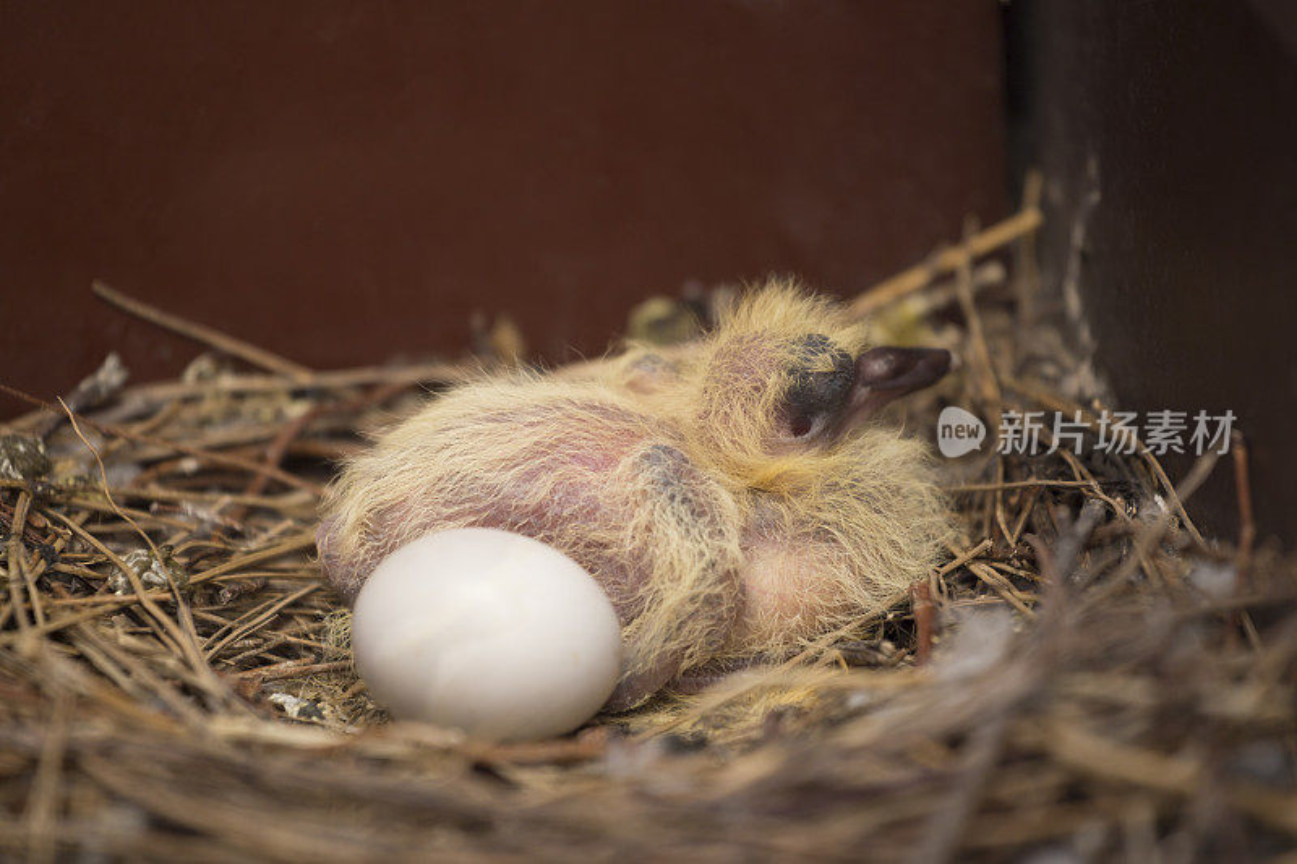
Query: How far is it from the baby bird at (678, 485) over to the surface at (99, 15) (inches)? No need to be exact. Spell it out.
Result: Five inches
Query: i need the depth for the surface at (99, 15)
Report lengths in inches. No need to be exact. Spell it out.
Result: Eleven inches
Query: Compute the norm of the vector from the surface at (8, 33) to the white egg at (485, 636). Report lengths in inches. No need to be exact. Spell it out.
Result: Five inches
Query: Depth difference? the surface at (292, 352) vs. the white egg at (485, 636). Report lengths in inches. No need to be exact. Spell it out.
Result: Four inches
Query: Could you estimate how far the baby bird at (678, 485) is from the camera (inches)? No need to be exact. Spell it out.
Result: Ten inches
Query: Depth of the surface at (252, 263) from the viewer (inches)? No need to be exact. Spell it out.
Result: Twelve inches
